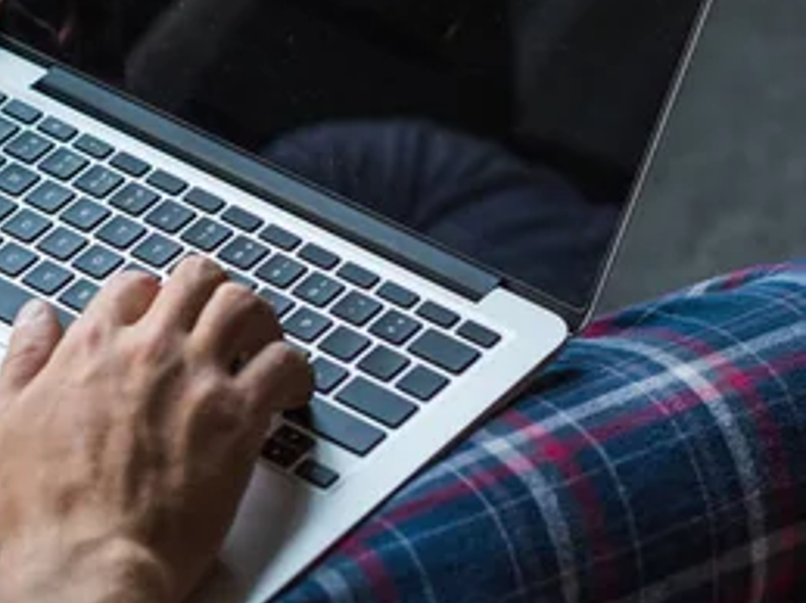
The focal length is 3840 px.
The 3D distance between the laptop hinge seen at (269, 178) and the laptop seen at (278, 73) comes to 0.05m.
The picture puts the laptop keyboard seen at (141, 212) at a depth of 1.62m.
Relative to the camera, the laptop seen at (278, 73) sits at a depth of 1.63m.
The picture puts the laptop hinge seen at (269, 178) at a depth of 1.63m.
